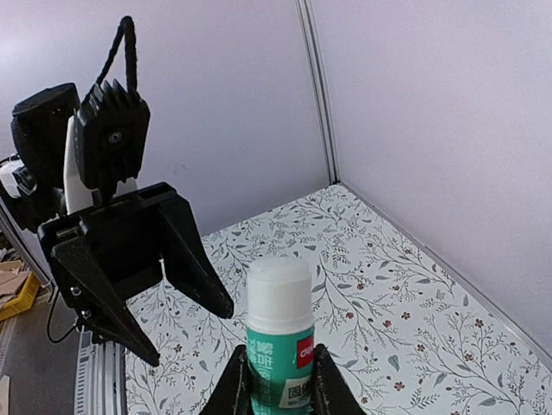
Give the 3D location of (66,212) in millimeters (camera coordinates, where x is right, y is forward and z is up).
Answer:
(-162, 189, -4)

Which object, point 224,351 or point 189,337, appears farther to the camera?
point 189,337

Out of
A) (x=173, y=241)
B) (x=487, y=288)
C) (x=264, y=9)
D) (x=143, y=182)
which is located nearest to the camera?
(x=173, y=241)

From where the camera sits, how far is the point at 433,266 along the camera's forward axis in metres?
0.568

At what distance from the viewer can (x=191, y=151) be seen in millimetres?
774

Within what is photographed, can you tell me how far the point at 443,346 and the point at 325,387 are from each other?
0.489 metres

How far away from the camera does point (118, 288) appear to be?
175 millimetres

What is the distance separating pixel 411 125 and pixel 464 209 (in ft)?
0.655

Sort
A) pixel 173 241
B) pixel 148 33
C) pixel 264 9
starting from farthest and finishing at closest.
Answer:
1. pixel 264 9
2. pixel 148 33
3. pixel 173 241

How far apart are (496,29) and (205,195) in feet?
2.612

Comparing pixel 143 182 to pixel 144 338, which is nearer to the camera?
pixel 144 338

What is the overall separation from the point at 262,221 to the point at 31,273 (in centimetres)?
81.2

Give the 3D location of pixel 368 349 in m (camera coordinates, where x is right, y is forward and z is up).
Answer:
(0.161, 0.458, -0.248)

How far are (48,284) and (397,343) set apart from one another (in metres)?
1.011

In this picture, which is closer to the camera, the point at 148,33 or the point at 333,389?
the point at 333,389

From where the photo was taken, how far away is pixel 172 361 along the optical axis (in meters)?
0.512

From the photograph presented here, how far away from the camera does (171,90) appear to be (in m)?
0.677

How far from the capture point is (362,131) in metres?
0.729

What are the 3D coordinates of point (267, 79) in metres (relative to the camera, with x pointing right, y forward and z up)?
(-0.023, 0.757, 0.350)

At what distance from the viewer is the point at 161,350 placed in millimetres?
538

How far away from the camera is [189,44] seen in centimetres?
63.9

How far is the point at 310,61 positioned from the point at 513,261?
0.707 metres

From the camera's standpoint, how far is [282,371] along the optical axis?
0.236 ft
